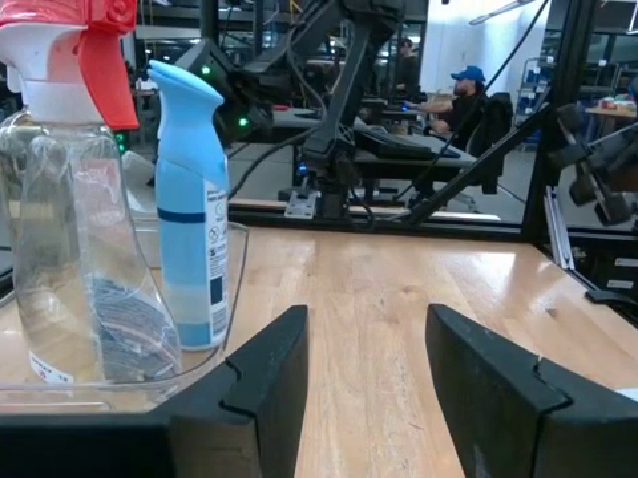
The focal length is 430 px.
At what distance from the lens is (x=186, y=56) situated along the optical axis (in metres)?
0.543

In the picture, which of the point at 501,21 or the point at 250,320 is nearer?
the point at 250,320

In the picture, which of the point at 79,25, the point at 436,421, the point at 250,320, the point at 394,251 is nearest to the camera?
the point at 79,25

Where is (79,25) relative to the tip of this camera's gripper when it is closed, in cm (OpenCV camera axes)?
(-10.4, -10.2, 5.6)

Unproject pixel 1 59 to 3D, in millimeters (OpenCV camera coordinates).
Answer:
(-145, -82, 198)

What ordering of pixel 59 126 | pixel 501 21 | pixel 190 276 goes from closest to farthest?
pixel 59 126
pixel 190 276
pixel 501 21

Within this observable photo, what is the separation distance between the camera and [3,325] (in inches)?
16.77

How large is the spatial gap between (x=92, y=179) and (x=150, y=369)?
0.100 meters

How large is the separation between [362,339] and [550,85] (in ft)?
1.721

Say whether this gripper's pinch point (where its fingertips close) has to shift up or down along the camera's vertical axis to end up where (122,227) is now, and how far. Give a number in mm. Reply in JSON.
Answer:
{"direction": "up", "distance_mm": 26}

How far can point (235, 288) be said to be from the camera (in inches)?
20.91

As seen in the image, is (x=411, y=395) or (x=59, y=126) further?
(x=411, y=395)

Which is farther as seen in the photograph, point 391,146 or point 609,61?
point 609,61

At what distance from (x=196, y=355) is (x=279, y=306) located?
0.407 ft

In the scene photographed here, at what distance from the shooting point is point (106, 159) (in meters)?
0.206

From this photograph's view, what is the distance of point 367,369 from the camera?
0.390 m

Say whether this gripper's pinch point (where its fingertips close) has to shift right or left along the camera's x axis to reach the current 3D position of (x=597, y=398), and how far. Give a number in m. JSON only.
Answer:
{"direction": "right", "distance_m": 0.028}

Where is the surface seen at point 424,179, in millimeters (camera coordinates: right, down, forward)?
(285, -159, 1158)

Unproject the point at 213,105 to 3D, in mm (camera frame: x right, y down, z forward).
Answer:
(-85, -107, 349)

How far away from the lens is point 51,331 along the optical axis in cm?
22.6

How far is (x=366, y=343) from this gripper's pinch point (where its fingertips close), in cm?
33.3

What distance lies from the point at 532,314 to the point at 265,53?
494 millimetres

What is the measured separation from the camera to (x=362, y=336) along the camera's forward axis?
44.3 centimetres

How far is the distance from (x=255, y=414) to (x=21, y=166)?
210 millimetres

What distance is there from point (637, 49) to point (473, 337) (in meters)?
5.338

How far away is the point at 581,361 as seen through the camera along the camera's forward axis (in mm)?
416

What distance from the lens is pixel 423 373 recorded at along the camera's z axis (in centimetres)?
38.7
